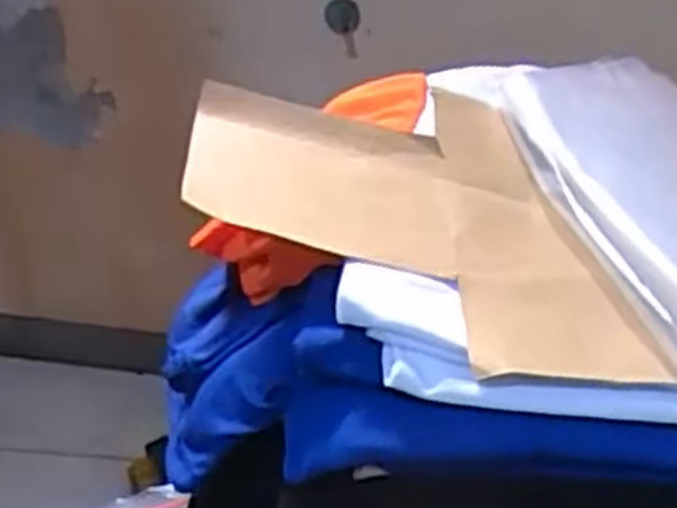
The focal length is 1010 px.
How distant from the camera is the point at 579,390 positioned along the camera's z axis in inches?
19.76

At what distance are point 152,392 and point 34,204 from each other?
378mm

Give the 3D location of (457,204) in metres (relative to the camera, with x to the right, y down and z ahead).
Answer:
(0.073, -0.030, 0.612)

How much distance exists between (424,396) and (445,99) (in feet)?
0.89

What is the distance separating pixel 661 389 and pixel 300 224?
0.678 ft

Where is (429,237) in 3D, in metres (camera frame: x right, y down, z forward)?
(0.052, -0.009, 0.576)

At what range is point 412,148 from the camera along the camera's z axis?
0.64 meters

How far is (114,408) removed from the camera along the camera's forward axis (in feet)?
5.82

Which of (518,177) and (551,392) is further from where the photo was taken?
(518,177)

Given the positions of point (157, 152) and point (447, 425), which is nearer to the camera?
point (447, 425)

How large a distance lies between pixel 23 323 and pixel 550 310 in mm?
1489

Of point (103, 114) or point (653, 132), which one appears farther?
point (103, 114)

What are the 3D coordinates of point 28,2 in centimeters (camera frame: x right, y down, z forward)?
(-45.5, -37.1, 156.0)

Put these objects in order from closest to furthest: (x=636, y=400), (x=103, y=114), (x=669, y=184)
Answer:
(x=636, y=400), (x=669, y=184), (x=103, y=114)

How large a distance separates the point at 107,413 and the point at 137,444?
9.4 cm

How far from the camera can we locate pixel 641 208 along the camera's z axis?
0.64 metres

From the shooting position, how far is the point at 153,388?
181.3 centimetres

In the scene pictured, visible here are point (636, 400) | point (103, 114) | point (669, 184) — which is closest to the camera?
point (636, 400)

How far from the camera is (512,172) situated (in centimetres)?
65.7

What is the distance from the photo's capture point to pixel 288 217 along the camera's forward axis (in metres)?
0.54

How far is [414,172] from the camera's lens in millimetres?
625

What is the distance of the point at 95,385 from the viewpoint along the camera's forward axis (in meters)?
1.84

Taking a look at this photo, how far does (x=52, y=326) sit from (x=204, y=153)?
1.38 meters
